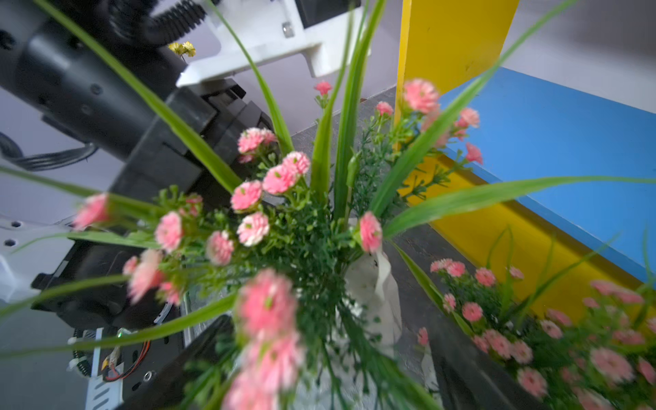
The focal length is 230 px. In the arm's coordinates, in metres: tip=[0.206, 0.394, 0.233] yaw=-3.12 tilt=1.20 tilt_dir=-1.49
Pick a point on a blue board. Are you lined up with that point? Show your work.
Blue board: at (552, 130)
Spot straight below the gripper: (348, 364)
Offset right in the picture: about 0.234 m
Offset up in the picture: about 0.196 m
Picture right, in the arm's axes = (cos(yaw), sin(yaw)) = (cos(-3.12), sin(-3.12)) = (-1.000, -0.022)
Picture up, in the arm's axes = (-sin(yaw), cos(yaw)) = (0.022, -1.000)
Move = offset right * picture right + offset up * picture up = 0.234 * (-1.000, -0.022) + 0.196 * (0.022, -1.000) = (-0.230, -0.201) m
New position = tip + move = (0.206, 0.394) + (-0.230, -0.201) = (-0.024, 0.193) m
Length of the move = sqrt((-0.230)^2 + (-0.201)^2) = 0.305 m
Lined up (within 0.02 m)? 0.305 >= 0.02, so no
